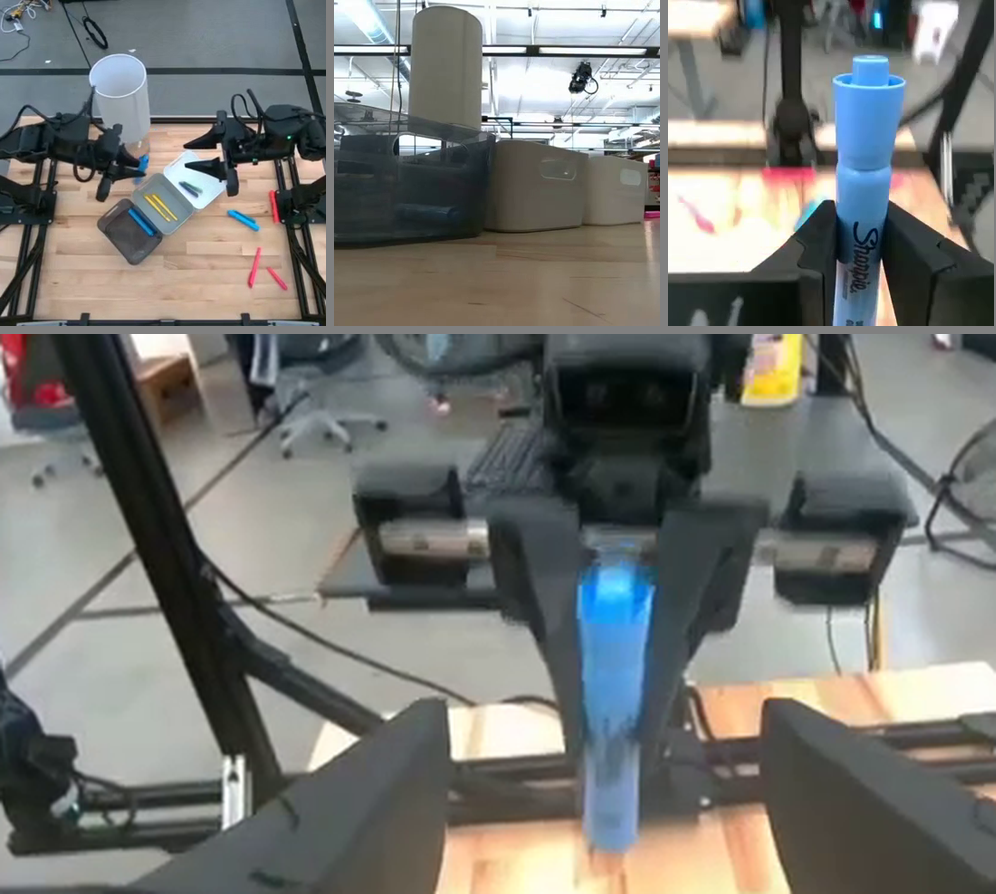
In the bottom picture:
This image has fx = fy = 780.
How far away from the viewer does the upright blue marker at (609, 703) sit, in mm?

I'd say 204 millimetres.

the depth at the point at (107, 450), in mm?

Close to 577 millimetres.

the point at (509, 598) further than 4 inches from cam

Yes

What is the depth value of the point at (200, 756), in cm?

That's 223.4 centimetres.

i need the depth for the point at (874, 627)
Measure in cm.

Its depth is about 128.6 centimetres.

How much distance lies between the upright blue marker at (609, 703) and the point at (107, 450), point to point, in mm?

They're about 509 millimetres apart.

